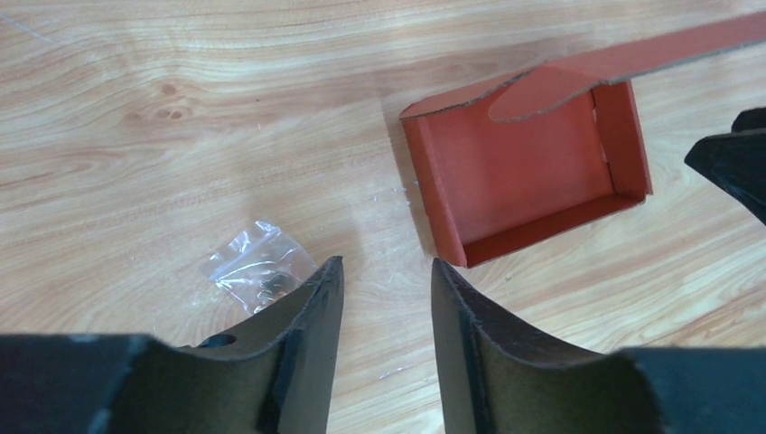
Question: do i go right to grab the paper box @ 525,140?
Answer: yes

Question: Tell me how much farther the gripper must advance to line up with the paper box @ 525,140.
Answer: It's 96 mm.

